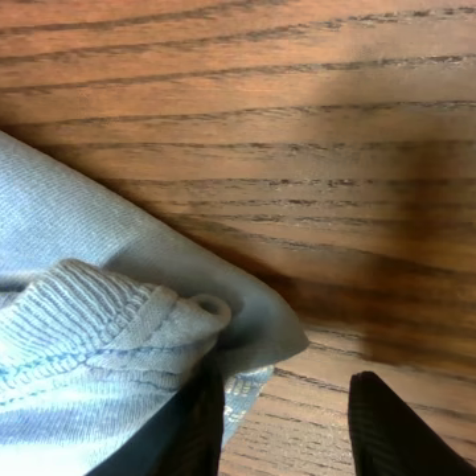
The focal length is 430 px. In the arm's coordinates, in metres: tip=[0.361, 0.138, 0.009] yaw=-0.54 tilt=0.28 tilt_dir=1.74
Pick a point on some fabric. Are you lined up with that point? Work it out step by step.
Fabric: pixel (37, 336)
Spot straight below the gripper: (294, 362)
Gap right in the picture ≈ -0.045 m
Gap up in the picture ≈ 0.017 m
Picture right, in the arm's axes = (cos(yaw), sin(yaw)) = (cos(-0.54), sin(-0.54)) = (0.858, -0.514)
Picture up, in the arm's axes = (-sin(yaw), cos(yaw)) = (0.514, 0.858)
Move = gap right × picture right + gap up × picture up = -0.045 × (0.858, -0.514) + 0.017 × (0.514, 0.858) = (-0.030, 0.038) m
Target = tip + move = (0.361, 0.138) + (-0.030, 0.038) = (0.331, 0.176) m
Distance to move = √((-0.030)² + 0.038²) = 0.048 m
Lined up (within 0.02 m)? 0.048 ≥ 0.02, so no
